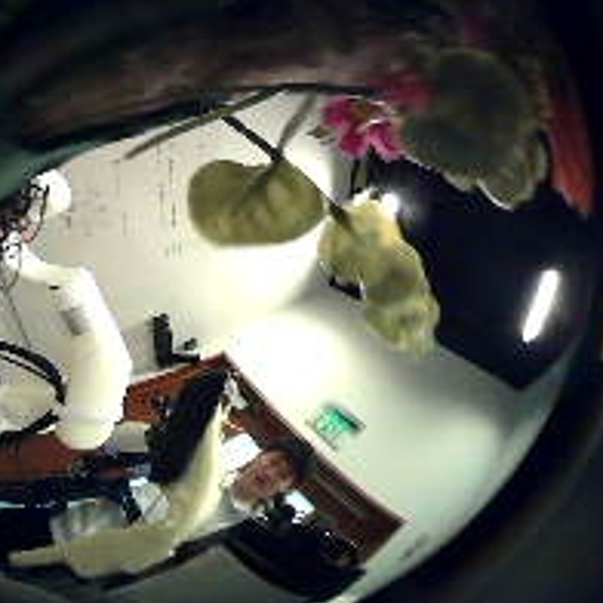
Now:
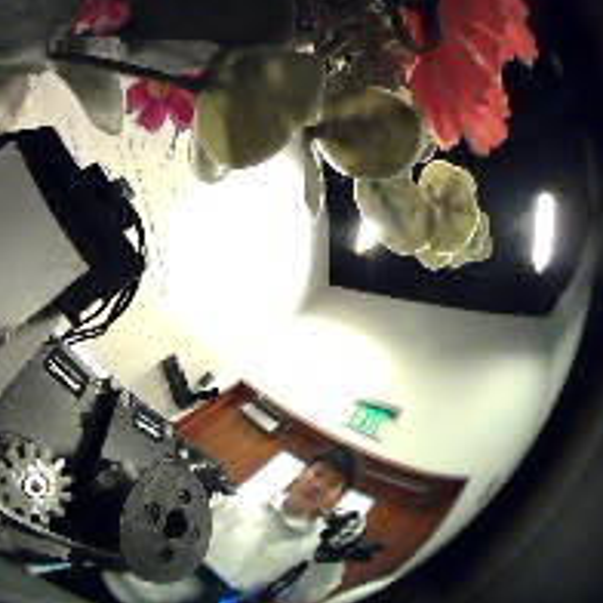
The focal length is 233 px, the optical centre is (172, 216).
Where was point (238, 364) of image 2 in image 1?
[224, 338]
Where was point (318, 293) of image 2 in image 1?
[316, 290]
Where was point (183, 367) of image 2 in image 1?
[171, 328]
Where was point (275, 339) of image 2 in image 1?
[264, 323]
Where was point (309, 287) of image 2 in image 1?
[308, 282]
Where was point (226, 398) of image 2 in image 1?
[205, 367]
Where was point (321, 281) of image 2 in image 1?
[321, 280]
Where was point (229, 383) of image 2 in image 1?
[211, 353]
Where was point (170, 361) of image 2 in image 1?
[161, 319]
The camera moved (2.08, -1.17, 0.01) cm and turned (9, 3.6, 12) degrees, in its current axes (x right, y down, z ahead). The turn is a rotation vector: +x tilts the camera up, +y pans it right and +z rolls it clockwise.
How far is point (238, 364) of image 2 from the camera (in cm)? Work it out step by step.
Same point in image 1: (224, 338)
Lens distortion: too large to triangulate
Depth ≈ 158.9 cm
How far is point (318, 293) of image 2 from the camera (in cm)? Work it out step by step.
Same point in image 1: (316, 290)
Lens distortion: too large to triangulate
Depth ≈ 209.0 cm
